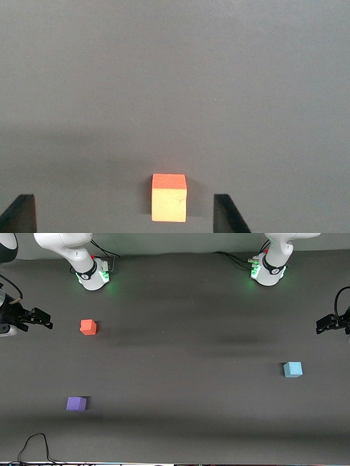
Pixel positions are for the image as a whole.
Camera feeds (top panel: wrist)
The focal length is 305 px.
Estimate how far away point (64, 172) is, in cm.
59.4
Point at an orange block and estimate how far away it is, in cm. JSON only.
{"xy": [169, 198], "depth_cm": 52.6}
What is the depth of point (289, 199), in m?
0.569
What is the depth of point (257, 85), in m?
0.537
